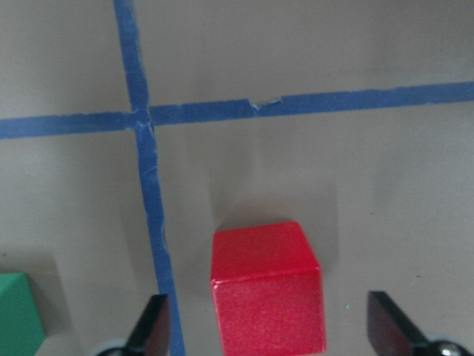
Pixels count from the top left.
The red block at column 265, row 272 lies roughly 1.7 centimeters from the fingertips.
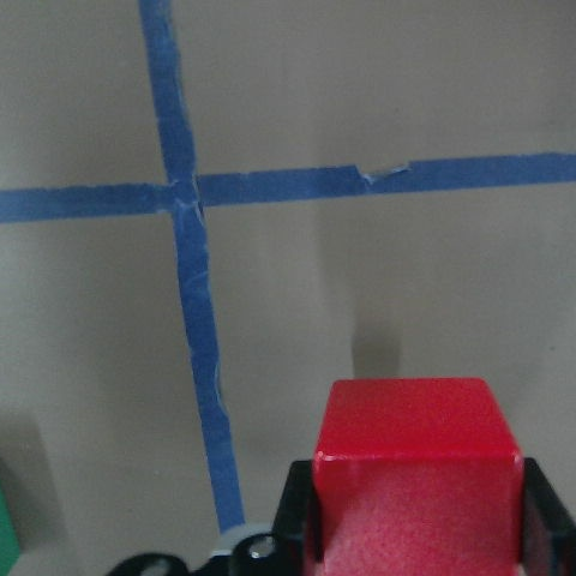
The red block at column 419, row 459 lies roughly 3.2 centimeters from the fingertips.
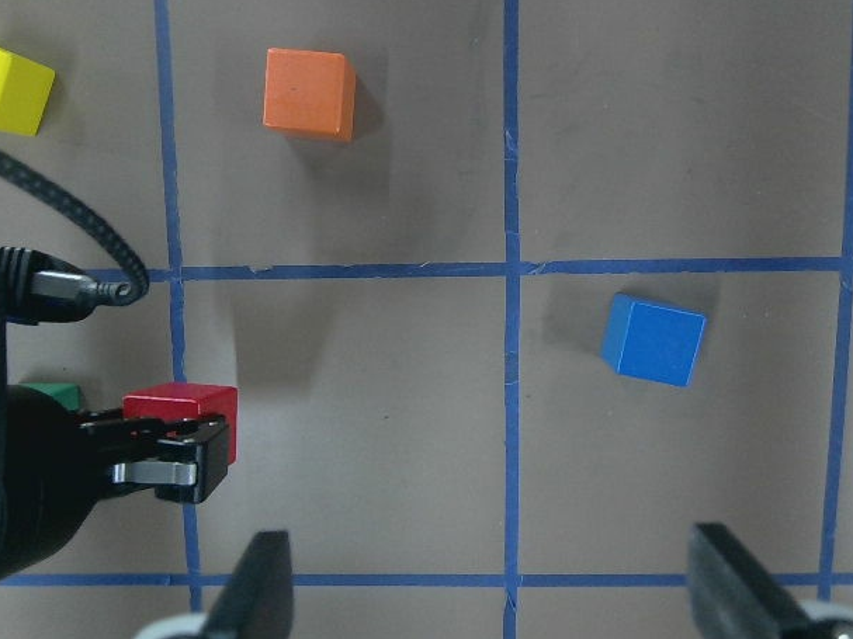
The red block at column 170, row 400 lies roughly 25.7 centimeters from the fingertips.
